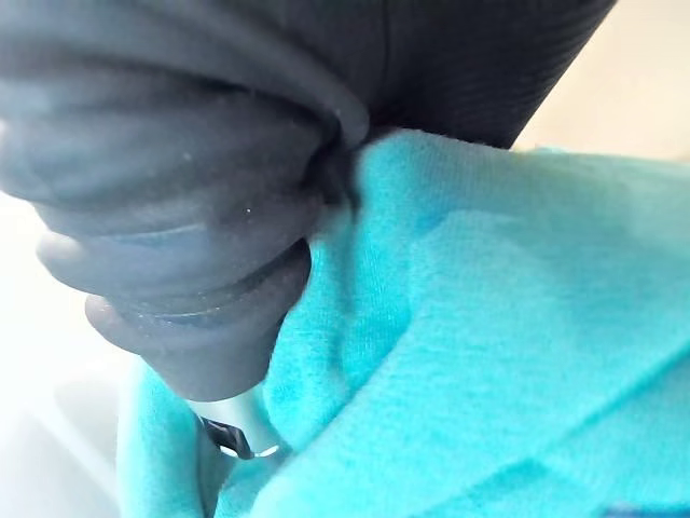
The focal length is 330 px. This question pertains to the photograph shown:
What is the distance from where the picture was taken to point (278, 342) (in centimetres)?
6.5

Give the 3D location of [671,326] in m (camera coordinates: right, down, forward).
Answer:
(0.053, 0.009, 0.051)

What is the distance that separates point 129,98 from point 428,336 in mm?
55

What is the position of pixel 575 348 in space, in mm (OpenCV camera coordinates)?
(40, 13, 54)

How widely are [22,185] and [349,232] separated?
4.9 centimetres

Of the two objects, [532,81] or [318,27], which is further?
[532,81]

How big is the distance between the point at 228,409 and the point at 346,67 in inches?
2.84

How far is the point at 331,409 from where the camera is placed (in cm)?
6.4

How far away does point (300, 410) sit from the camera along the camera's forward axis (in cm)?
6.6

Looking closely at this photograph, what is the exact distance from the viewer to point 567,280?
2.22 inches

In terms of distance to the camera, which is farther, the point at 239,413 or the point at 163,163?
the point at 239,413

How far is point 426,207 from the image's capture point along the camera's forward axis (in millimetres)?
60

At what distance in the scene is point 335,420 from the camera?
6.3 centimetres

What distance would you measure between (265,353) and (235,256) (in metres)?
0.026

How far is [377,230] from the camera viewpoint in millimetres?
61

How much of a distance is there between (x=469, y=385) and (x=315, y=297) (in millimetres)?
32

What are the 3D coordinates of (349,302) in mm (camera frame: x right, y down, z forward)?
(3, 6, 65)

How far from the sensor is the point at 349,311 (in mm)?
65

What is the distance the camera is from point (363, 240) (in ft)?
0.206
